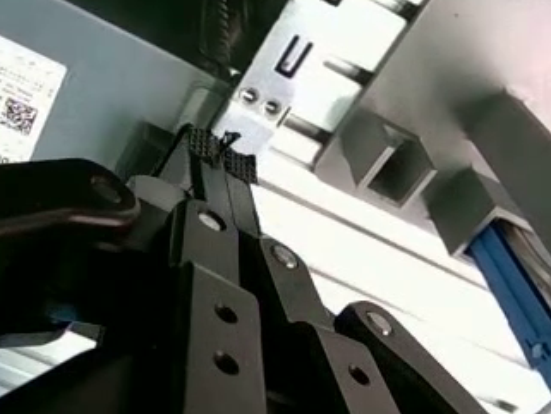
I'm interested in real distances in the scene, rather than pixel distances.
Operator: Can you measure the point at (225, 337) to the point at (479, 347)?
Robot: 0.427 m.
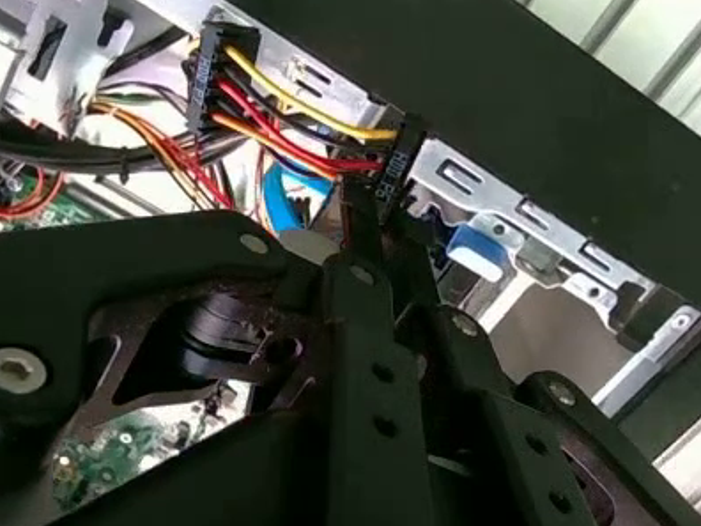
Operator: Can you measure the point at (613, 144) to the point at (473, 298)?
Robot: 0.066 m.
